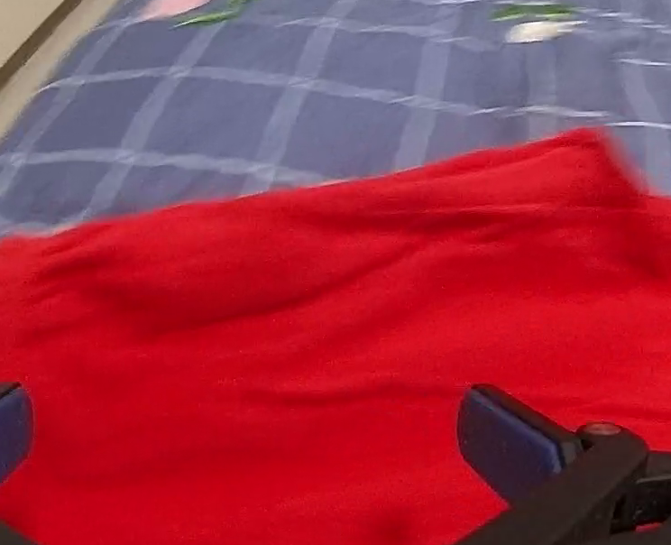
Operator: Of the two, point column 17, row 364 and point column 412, row 101, which is closest to the camera?
Robot: Point column 17, row 364.
Operator: From the camera's point of view, is point column 590, row 374 more than 5 in away?
Robot: Yes.
Operator: Distance, point column 590, row 374 to point column 524, row 103?
Robot: 6.9 in.
Operator: What distance is point column 316, row 310 from the camera at?
Robot: 9.2 in.
Operator: Distance from camera to point column 524, row 103: does it exceed 30 in?
Robot: No.
Operator: Can you see whether point column 136, row 439 or point column 530, row 133 is farther from the camera?
Robot: Point column 530, row 133.
Operator: how far is it point column 17, row 364 to point column 316, row 310
Robot: 4.0 in.
